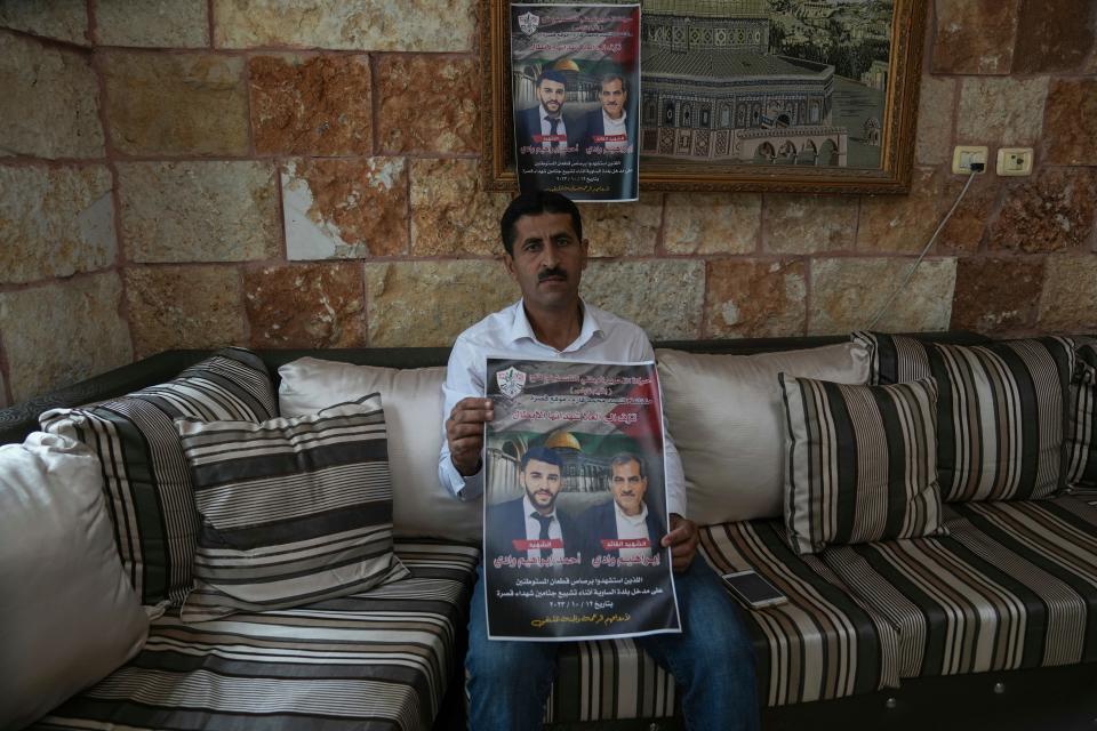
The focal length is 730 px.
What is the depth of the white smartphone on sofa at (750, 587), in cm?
152.6
